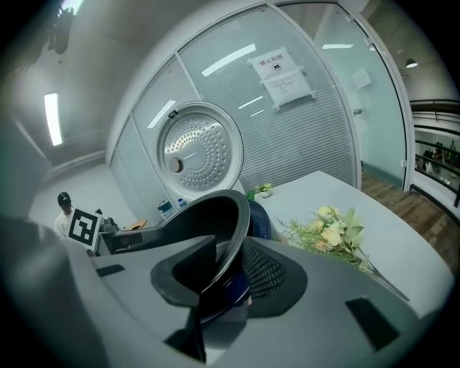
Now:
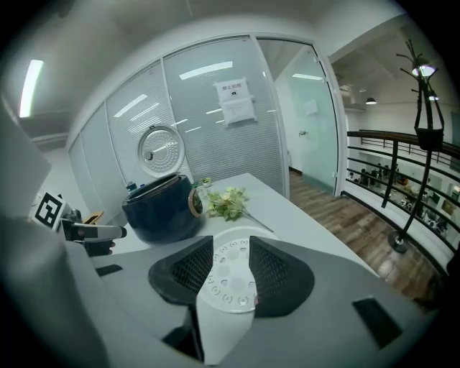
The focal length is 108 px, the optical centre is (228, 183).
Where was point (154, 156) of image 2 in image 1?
[184, 163]
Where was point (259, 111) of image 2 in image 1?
[313, 86]
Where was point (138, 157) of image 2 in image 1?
[160, 169]
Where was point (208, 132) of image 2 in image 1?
[253, 121]
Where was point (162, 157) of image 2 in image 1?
[200, 164]
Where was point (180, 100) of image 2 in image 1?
[211, 89]
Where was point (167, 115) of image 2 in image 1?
hidden
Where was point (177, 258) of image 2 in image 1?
on the gripper
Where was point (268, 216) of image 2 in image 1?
out of view
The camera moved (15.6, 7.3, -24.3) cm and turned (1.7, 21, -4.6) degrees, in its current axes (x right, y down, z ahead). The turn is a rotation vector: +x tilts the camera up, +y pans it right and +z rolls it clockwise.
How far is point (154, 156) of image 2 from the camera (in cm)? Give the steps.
Match in image 1: (184, 163)
Lens distortion: too large to triangulate
Estimated depth ≈ 47.4 cm
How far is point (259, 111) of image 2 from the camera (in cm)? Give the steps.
Match in image 1: (313, 86)
Lens distortion: too large to triangulate
Estimated depth ≈ 99.4 cm
